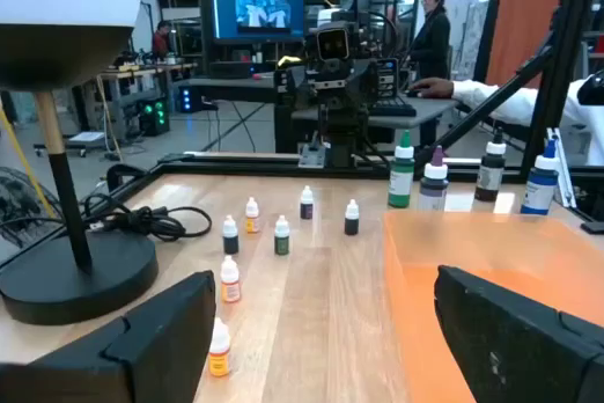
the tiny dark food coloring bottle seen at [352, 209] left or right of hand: Right
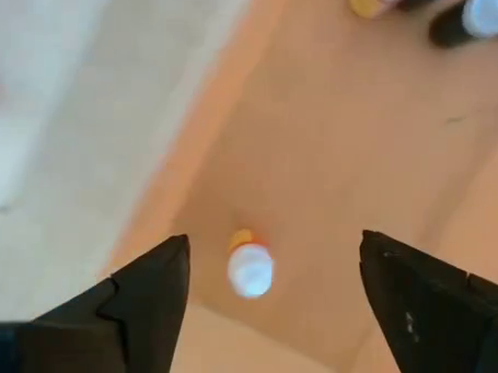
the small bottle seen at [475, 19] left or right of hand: Right
